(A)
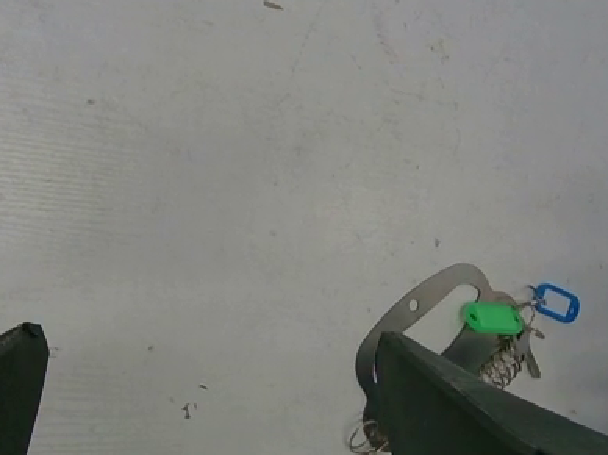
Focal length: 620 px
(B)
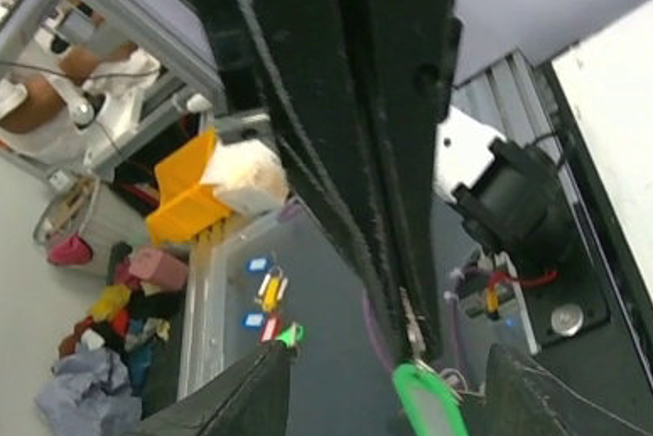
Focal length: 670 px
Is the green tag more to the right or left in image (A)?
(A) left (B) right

B

